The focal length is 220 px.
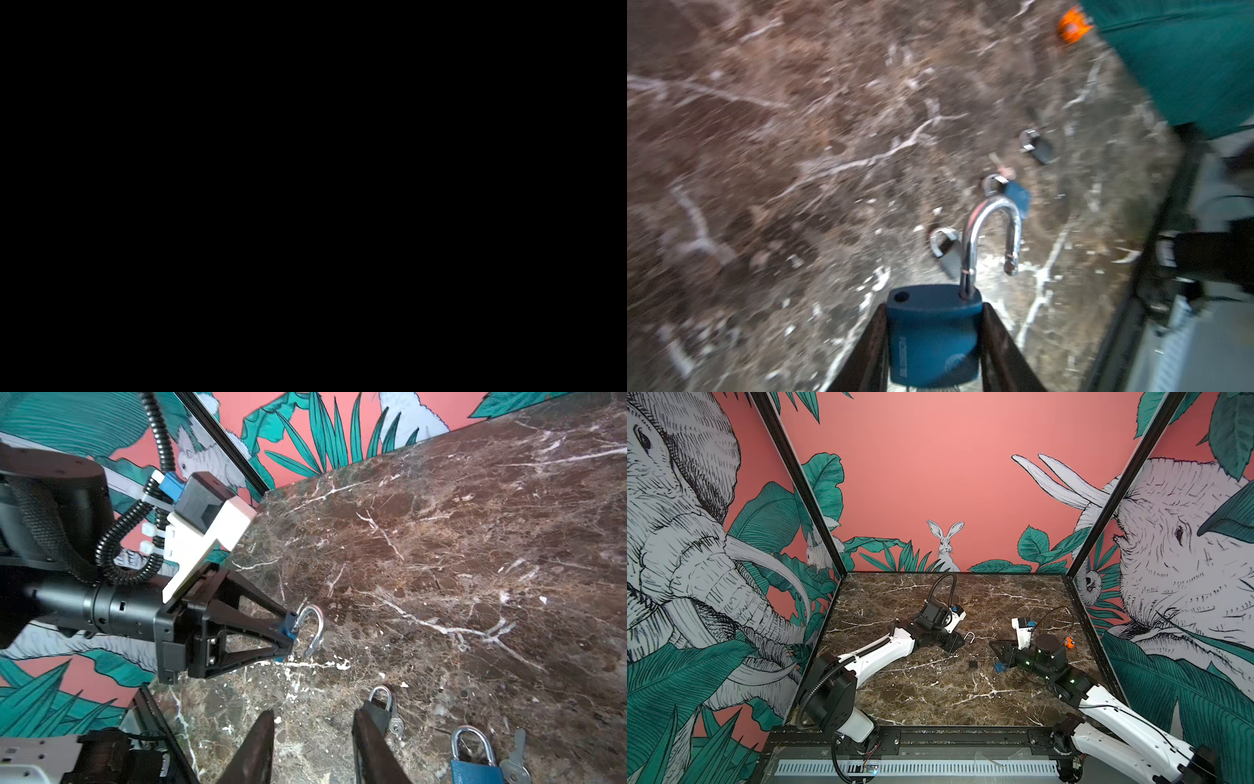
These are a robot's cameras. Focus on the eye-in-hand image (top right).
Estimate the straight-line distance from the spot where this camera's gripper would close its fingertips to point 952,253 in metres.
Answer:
0.14

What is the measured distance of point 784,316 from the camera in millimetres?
180

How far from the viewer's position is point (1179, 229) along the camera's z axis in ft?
1.18

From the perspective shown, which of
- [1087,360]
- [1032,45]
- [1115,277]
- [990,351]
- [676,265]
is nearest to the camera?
[990,351]

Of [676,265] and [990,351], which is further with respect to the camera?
[676,265]

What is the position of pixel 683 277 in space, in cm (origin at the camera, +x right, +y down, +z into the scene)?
(-18.9, 6.3, 16.5)

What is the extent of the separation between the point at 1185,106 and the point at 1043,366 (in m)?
0.57

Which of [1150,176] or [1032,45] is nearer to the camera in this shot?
[1032,45]

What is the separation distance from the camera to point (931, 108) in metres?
0.26

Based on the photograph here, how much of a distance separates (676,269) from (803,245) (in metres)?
0.09

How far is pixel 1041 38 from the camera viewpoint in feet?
1.17

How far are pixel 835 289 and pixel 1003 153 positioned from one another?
9.32 inches

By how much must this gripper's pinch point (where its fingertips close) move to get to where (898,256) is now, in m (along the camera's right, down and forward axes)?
(-0.035, 0.011, 0.124)

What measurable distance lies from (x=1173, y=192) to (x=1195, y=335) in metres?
0.21

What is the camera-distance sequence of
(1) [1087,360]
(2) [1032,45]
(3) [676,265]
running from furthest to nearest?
1. (2) [1032,45]
2. (1) [1087,360]
3. (3) [676,265]

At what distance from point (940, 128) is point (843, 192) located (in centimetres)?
12.8

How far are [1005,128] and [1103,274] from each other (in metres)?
0.23

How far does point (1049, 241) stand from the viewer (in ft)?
0.92

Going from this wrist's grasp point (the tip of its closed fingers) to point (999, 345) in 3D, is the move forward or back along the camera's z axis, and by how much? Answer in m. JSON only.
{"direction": "back", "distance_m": 0.025}

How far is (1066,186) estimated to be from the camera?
0.31 metres

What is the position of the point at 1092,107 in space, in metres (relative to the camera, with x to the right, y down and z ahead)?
(0.263, -0.126, 0.364)

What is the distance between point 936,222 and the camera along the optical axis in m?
0.24

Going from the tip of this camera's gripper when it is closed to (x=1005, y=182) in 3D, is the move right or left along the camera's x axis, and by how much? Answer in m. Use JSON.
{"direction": "right", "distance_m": 0.089}

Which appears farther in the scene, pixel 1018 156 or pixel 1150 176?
pixel 1150 176

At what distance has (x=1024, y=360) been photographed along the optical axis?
6.3 cm

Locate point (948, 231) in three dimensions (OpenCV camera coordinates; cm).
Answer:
(1.6, 4.3, 24.0)

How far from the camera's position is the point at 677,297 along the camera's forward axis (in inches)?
6.39
